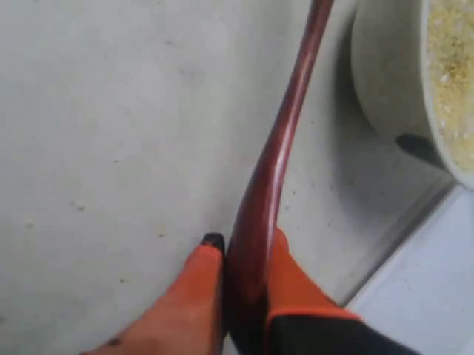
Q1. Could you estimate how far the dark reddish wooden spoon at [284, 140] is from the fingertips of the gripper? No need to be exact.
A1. about 5 centimeters

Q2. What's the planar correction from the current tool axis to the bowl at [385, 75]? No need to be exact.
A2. 5 centimeters to the right, 6 centimeters up

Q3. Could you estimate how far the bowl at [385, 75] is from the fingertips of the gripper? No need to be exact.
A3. about 9 centimeters

